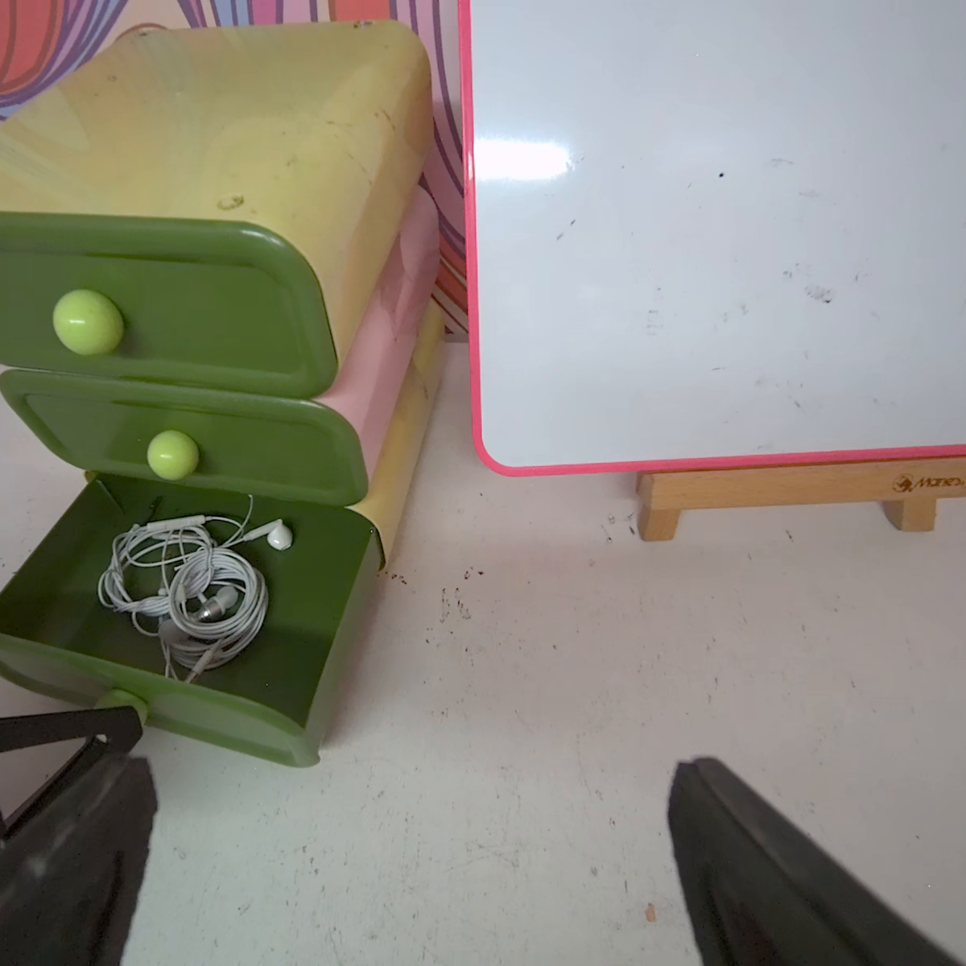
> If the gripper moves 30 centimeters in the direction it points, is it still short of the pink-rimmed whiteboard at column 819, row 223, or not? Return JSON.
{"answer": false}
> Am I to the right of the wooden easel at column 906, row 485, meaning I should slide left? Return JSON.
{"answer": false}
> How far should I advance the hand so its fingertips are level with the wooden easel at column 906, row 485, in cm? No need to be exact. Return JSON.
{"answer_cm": 21}
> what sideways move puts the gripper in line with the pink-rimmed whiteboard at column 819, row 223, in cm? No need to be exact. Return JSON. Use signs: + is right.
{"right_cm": 20}
